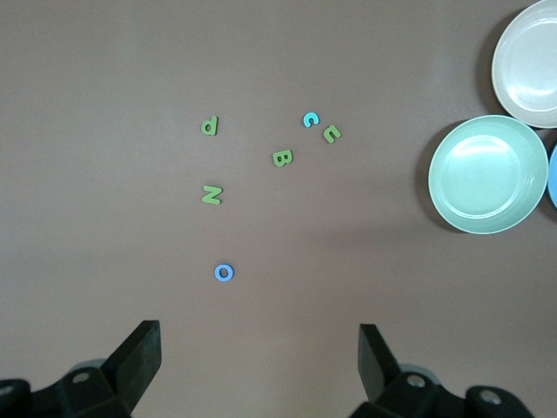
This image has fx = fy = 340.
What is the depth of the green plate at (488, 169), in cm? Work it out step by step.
True span ≈ 19.7 cm
Edge pixels: (488, 116), (488, 233)
Span in pixels = 233 - 116 = 117 px
Depth = focal length × true span / span in pixels = 340 × 19.7 / 117 = 57.2 cm
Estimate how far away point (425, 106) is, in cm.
56.6
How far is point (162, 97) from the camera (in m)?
0.572
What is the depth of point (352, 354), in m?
0.638
